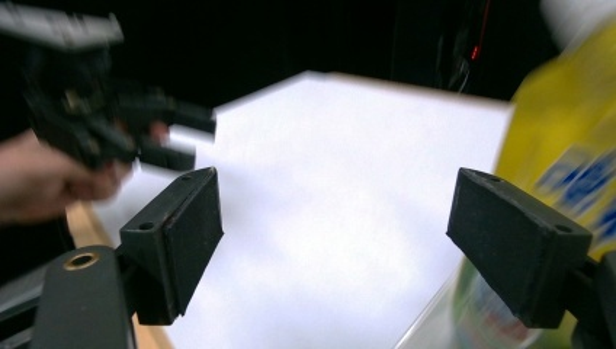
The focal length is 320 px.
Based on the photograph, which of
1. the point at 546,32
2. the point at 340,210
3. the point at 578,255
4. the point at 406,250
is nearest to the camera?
the point at 578,255

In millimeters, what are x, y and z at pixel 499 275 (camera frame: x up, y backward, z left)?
(-26, -80, -49)

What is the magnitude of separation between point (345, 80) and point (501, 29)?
1.454 meters

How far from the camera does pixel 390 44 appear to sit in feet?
4.724

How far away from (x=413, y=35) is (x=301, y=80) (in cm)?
99.2

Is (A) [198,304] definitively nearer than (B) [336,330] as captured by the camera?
No

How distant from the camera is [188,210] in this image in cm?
7.6

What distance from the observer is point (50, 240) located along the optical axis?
1.194 m

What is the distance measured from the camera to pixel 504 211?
0.257 ft

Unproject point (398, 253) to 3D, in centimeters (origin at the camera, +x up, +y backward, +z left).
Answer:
(-6.7, -26.6, -7.7)

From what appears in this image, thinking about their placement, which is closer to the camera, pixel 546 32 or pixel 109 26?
pixel 109 26

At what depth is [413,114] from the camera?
0.486 m

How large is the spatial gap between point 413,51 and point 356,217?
4.613 feet

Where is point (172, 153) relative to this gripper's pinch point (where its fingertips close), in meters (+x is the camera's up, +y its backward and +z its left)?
(0.022, -0.127, 0.112)

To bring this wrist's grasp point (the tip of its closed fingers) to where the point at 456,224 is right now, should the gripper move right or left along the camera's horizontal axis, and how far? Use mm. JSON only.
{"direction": "right", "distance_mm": 39}

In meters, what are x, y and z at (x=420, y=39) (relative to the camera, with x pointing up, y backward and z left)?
(0.629, -1.473, -0.530)

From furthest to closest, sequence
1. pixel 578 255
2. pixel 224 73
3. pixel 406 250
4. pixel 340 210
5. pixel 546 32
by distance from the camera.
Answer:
pixel 546 32, pixel 224 73, pixel 340 210, pixel 406 250, pixel 578 255

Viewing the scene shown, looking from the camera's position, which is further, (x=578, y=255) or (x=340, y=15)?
(x=340, y=15)

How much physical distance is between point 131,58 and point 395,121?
3.088 ft

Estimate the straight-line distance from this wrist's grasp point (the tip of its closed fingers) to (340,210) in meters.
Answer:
0.214

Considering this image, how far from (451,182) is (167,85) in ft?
3.518

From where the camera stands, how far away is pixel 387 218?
30.3cm

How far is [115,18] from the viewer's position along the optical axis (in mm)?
959

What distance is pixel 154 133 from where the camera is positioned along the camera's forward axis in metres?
0.304

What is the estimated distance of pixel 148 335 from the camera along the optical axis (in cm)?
23.8

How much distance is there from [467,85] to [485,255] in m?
2.014

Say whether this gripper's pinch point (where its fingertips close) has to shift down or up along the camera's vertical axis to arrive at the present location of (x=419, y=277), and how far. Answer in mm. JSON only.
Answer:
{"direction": "down", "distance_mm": 73}
